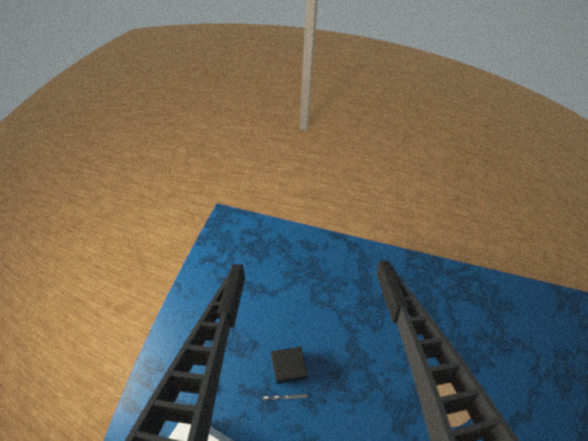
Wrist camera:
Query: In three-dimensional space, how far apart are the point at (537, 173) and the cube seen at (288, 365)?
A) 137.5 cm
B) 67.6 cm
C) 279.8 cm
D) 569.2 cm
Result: C
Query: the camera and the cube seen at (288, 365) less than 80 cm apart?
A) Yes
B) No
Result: A
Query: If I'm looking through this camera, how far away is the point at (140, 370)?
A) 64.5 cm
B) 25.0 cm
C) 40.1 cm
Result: C
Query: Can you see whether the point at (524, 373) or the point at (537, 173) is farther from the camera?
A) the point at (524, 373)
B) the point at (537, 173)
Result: B
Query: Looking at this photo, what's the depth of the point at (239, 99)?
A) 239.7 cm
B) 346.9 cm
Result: A
